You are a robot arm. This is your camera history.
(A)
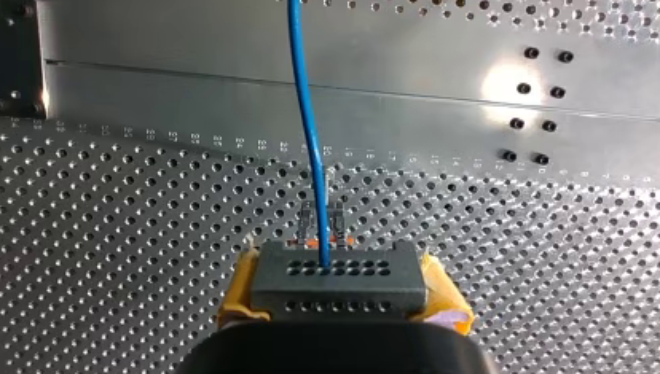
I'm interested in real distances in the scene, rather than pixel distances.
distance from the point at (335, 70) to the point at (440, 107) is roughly 3.9 inches
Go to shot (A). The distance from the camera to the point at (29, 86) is 16.5 inches.
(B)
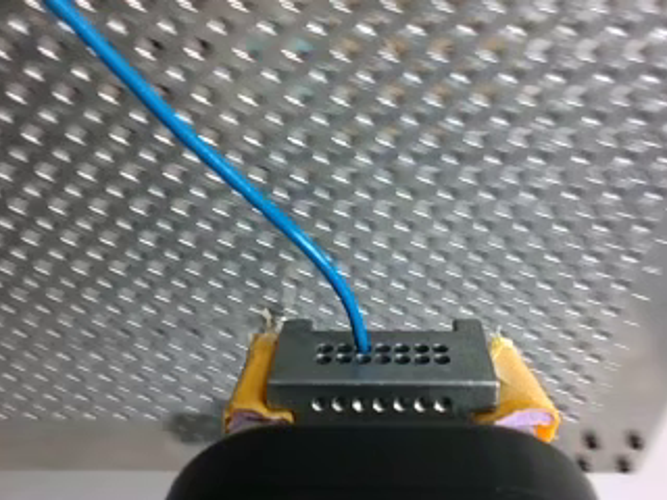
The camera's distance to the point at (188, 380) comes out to 15.8 inches.
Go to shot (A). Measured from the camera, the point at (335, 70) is 16.5 inches away.
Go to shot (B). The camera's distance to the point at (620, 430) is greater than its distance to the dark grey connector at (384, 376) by 11.9 inches.
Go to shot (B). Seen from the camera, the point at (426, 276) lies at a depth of 13.3 inches.
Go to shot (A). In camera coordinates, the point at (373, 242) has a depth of 18.3 inches.
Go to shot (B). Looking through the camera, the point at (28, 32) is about 10.5 inches away.
